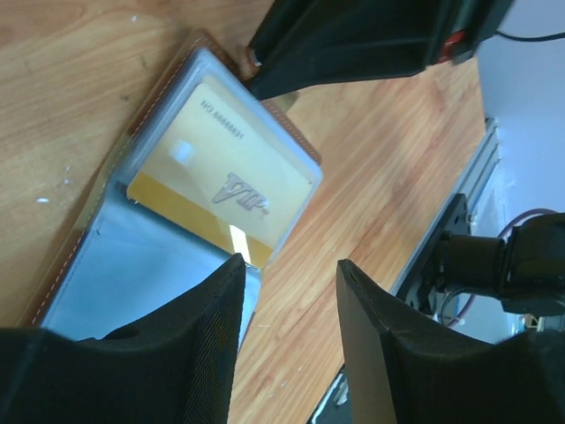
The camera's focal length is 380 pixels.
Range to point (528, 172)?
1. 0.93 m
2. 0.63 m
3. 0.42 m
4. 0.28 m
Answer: 2
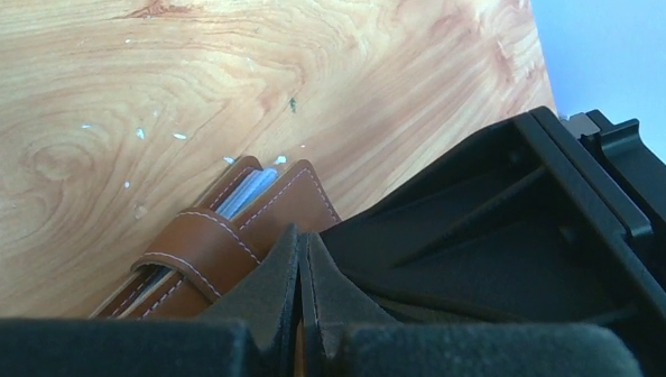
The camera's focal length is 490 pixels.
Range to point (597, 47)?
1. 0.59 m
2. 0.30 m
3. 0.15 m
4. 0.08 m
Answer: 1
